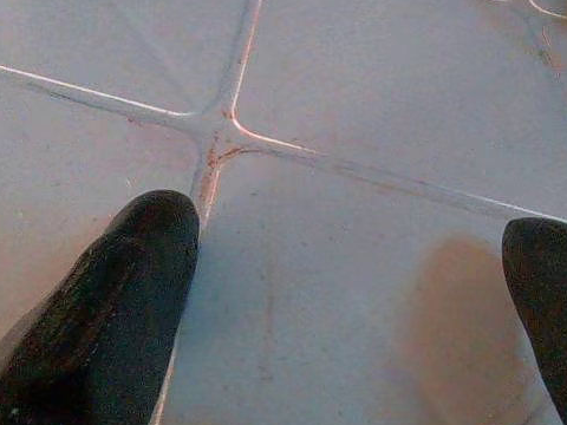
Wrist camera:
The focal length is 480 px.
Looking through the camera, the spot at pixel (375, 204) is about 12 centimeters away.
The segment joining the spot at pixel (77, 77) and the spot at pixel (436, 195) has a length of 11 centimeters.
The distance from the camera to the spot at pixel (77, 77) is 14 centimeters.
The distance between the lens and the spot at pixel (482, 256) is 12 centimeters.
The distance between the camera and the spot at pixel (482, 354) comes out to 10 centimeters.
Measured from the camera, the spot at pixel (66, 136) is 13 centimeters away.
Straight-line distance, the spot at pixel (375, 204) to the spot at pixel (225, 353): 5 centimeters.
